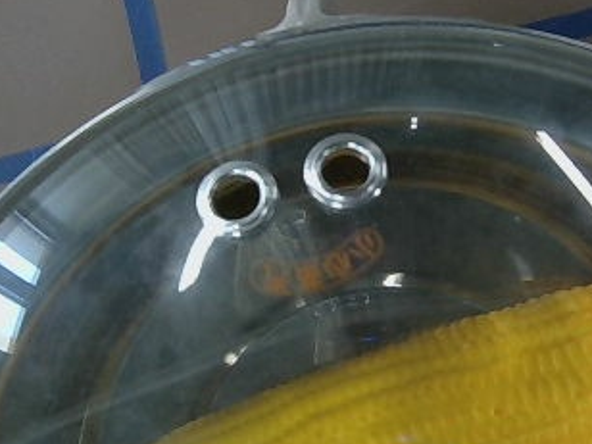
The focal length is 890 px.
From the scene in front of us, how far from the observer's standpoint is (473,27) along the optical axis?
18.3 centimetres

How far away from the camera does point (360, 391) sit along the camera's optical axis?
0.749 ft

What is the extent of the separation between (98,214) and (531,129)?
10.2 cm

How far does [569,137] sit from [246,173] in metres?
0.075

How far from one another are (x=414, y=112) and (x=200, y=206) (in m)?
0.063

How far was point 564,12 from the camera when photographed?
1.037 ft

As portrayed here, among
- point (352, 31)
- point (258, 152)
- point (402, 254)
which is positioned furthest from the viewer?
point (402, 254)

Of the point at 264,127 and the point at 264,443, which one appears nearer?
the point at 264,127

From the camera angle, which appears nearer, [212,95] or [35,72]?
[212,95]

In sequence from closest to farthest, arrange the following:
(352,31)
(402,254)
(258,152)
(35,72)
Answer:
(352,31) → (258,152) → (402,254) → (35,72)

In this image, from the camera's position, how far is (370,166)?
21.5 centimetres

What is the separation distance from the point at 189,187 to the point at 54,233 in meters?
0.036

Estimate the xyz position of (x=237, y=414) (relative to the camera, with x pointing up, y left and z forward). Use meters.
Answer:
(-0.051, 0.015, 0.234)

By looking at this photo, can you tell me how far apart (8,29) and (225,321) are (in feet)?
0.515

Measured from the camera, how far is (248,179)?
21.5 cm

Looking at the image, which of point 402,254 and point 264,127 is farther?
point 402,254

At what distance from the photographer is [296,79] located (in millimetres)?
196

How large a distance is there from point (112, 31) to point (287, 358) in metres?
0.150

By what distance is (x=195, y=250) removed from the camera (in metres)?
0.237

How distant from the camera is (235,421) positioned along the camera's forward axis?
0.233 m

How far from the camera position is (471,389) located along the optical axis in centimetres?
22.1

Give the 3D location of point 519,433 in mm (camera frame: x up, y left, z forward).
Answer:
(-53, -56, 217)

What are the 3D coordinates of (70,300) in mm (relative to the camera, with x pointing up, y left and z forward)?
(-19, 55, 221)
